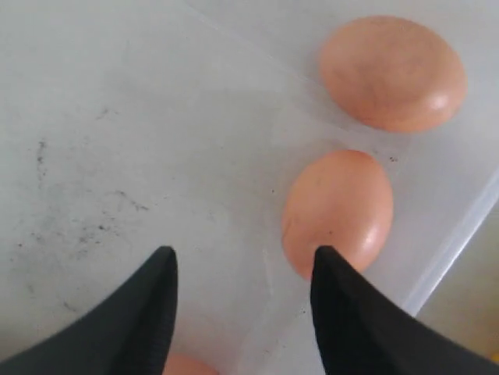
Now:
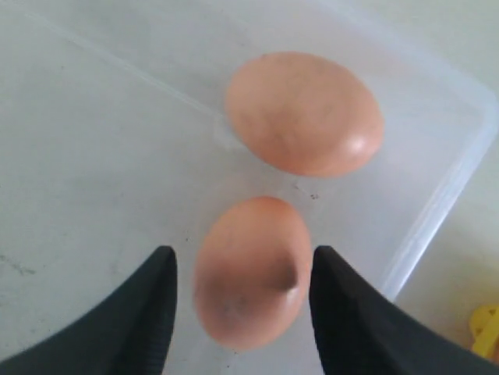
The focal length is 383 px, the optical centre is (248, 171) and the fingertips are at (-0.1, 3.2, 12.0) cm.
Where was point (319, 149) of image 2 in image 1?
[405, 101]
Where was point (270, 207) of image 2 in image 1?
[353, 159]
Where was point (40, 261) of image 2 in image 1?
[152, 200]
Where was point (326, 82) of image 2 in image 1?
[414, 40]
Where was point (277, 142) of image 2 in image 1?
[365, 94]
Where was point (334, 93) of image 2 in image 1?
[421, 50]
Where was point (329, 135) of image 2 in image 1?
[415, 88]
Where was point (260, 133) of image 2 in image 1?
[350, 85]
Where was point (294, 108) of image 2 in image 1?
[384, 62]
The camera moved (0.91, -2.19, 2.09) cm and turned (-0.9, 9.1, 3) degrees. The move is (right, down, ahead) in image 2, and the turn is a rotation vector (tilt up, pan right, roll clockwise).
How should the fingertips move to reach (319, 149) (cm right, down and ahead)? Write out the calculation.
In image 1: (405, 101)
Lens distortion: small
Corrected for the turn = (405, 101) rotated by (0.9, -9.1, -3) degrees = (334, 92)
Shift in y = 92 − 149 = -57 px
Pixels from centre = 92 − 171 = -79 px
Depth = (focal length × move down − pixels from centre × move ahead) ÷ shift = (383 × (-2.19) − (-79) × 2.09) ÷ (-57) = (-838.77 − (-165.11)) ÷ (-57) = -673.66 ÷ (-57) = 11.8 cm
Right of the camera = (x − centre x) × depth ÷ focal length = (319 − 248) × 11.8 ÷ 383 = 2.2 cm
Down from the camera = (y − centre y) × depth ÷ focal length = (149 − 171) × 11.8 ÷ 383 = -0.7 cm
From the fingertips = (right, down, depth) − fingertips = (2.2, -0.7, 11.8) − (-0.1, 3.2, 12.0) = (2.3, -3.9, -0.2) cm
Is that point where the fingertips would close? no
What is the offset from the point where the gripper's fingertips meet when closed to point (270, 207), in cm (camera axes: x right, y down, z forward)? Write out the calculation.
In image 1: (353, 159)
Lens distortion: small
Corrected for the turn = (353, 159) rotated by (0.9, -9.1, -3) degrees = (289, 150)
Shift in y = 150 − 207 = -57 px
Pixels from centre = 150 − 171 = -21 px
Depth = (focal length × move down − pixels from centre × move ahead) ÷ shift = (383 × (-2.19) − (-21) × 2.09) ÷ (-57) = (-838.77 − (-43.89)) ÷ (-57) = -794.88 ÷ (-57) = 13.9 cm
Right of the camera = (x − centre x) × depth ÷ focal length = (270 − 248) × 13.9 ÷ 383 = 0.8 cm
Down from the camera = (y − centre y) × depth ÷ focal length = (207 − 171) × 13.9 ÷ 383 = 1.3 cm
From the fingertips = (right, down, depth) − fingertips = (0.8, 1.3, 13.9) − (-0.1, 3.2, 12.0) = (0.9, -1.9, 1.9) cm
Is that point where the fingertips would close? no
